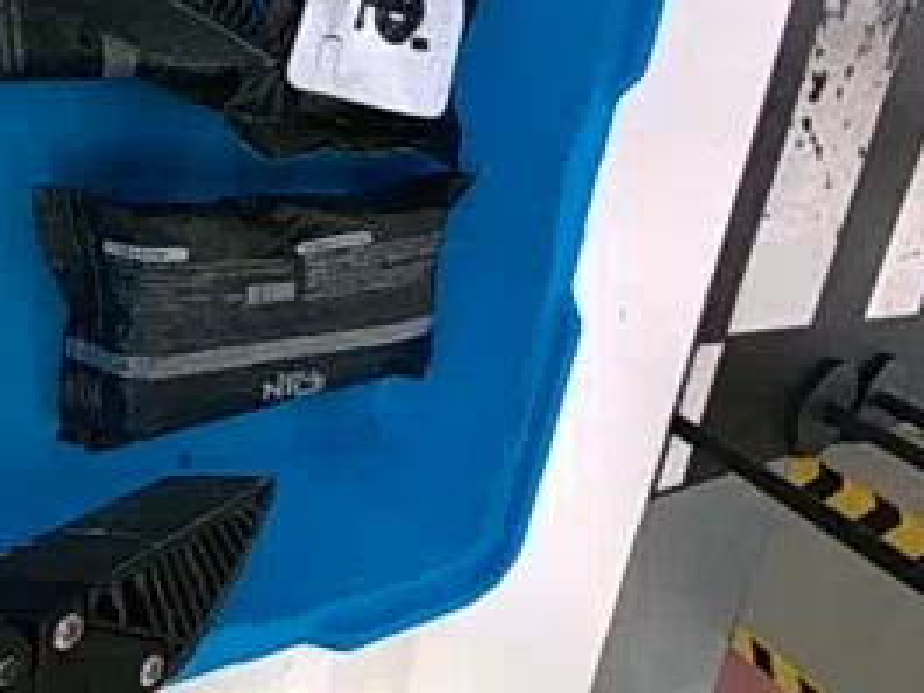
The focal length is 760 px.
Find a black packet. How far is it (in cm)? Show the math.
Location: (250, 299)
Edge pixels: (69, 320), (432, 304)
Apparent size = sqrt((432 - 69)^2 + (320 - 304)^2) = 363 px
Physical size ≈ 11.4 cm
Depth = focal length * physical size / apparent size = 760 * 11.4 / 363 = 23.9 cm
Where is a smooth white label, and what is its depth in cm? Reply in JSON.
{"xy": [379, 36], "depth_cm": 22.6}
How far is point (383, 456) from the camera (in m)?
0.315
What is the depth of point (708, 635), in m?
2.411
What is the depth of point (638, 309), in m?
0.412
